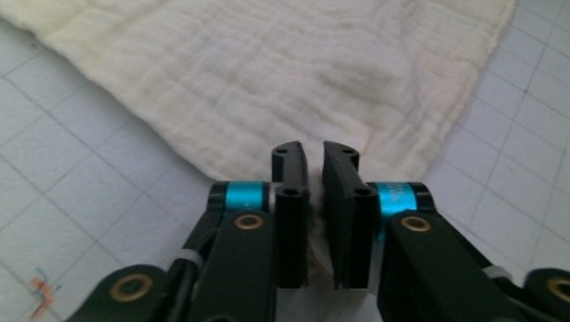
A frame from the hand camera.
**What's the depth of the cloth at 277,56 in this frame? A rough figure will do.**
Depth: 0.14 m.

**What's the depth of the surface at 169,37 in this frame? A rough figure will do.**
Depth: 0.14 m.

**What's the depth of the surface at 233,108 in this frame? A rough figure will do.**
Depth: 0.13 m.

**What's the depth of the surface at 35,183 in this frame? A rough figure will do.**
Depth: 0.11 m.

**What's the depth of the surface at 98,113 in this frame? A rough figure will do.**
Depth: 0.12 m.

